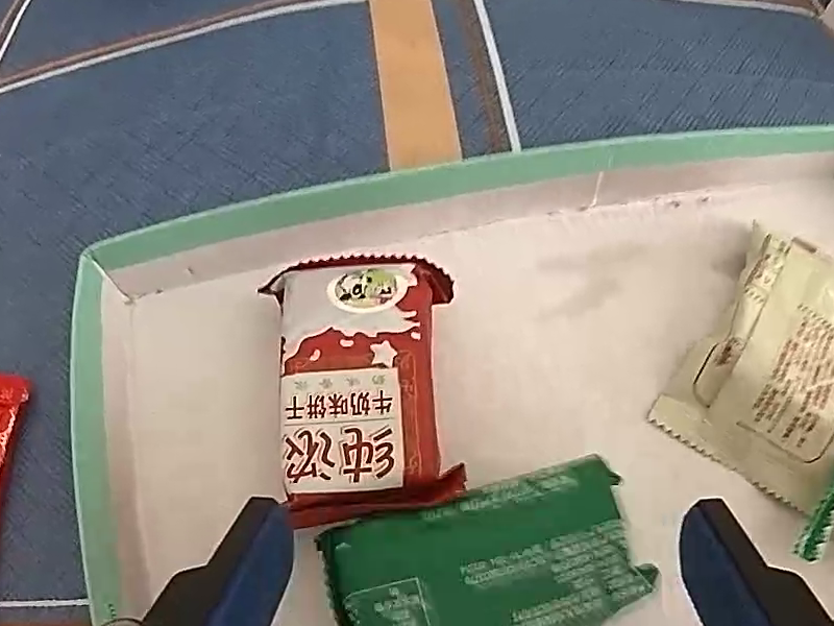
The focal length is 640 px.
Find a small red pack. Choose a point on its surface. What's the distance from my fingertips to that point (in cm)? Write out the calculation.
Where the fingertips would meet: pixel (479, 508), depth: about 13.1 cm
Small red pack: pixel (360, 413), depth: about 15.7 cm
Ahead = object depth - fingertip depth = 15.7 - 13.1 = 2.6 cm
Right of the fingertips: about -3.0 cm
Down from the fingertips: about -1.7 cm
Total distance = sqrt(ahead^2 + right^2 + down^2) = sqrt(2.6^2 + (-3.0)^2 + (-1.7)^2) = 4.3 cm
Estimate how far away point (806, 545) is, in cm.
16.6
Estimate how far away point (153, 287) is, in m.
0.19
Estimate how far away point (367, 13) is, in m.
0.24
